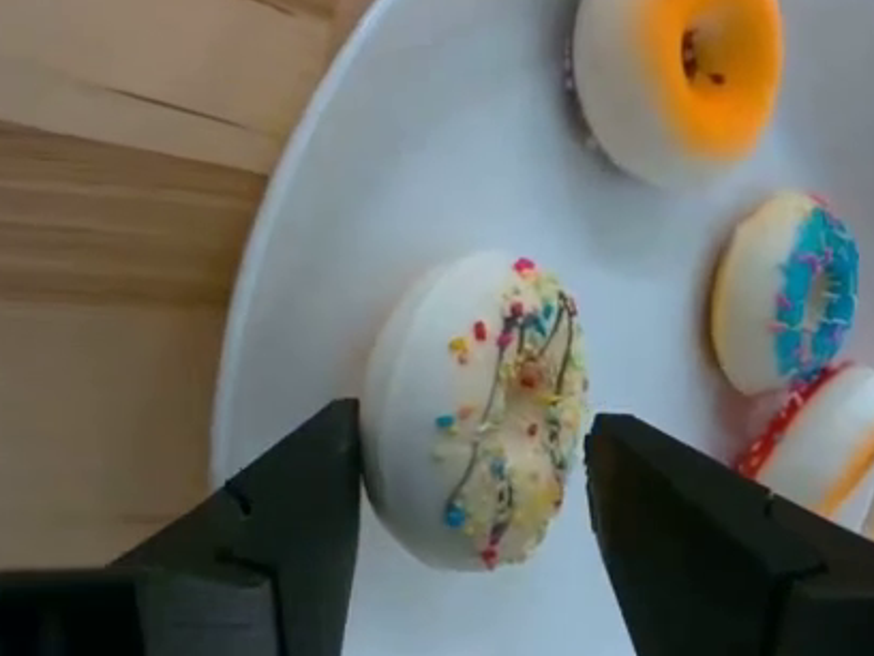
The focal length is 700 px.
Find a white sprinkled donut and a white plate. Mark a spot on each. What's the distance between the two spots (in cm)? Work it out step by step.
White sprinkled donut: pixel (483, 408), depth ≈ 9.4 cm
White plate: pixel (373, 179), depth ≈ 10.5 cm
Difference across the image ≈ 3.7 cm
Depth difference = 10.5 - 9.4 = 1.1 cm
Distance = √(difference across the image² + depth difference²) = √(3.7² + 1.1²) = 3.9 cm
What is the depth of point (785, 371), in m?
0.160
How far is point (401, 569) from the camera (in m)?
0.127
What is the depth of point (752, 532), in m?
0.066
